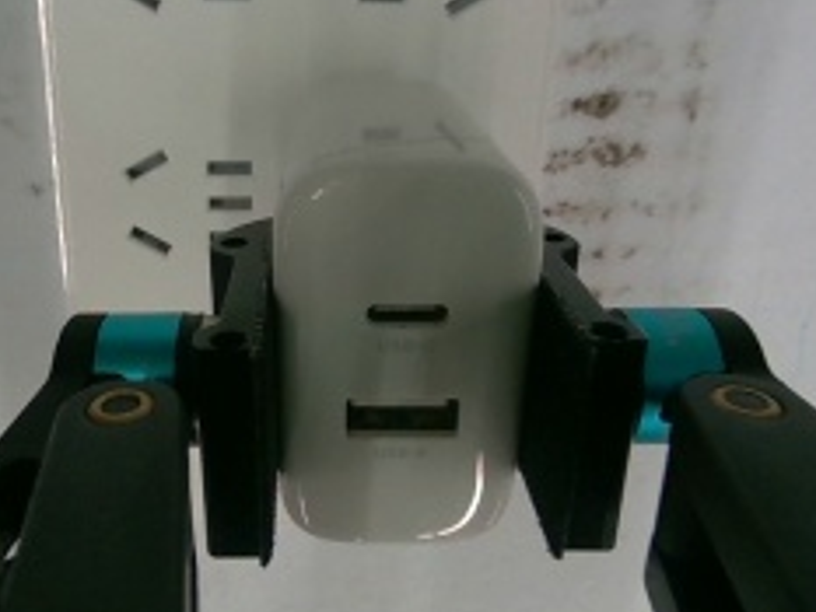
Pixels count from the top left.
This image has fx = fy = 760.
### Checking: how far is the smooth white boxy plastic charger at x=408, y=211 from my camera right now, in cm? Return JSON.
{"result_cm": 8.4}

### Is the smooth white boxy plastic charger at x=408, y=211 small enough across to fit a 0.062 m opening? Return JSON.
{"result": true}

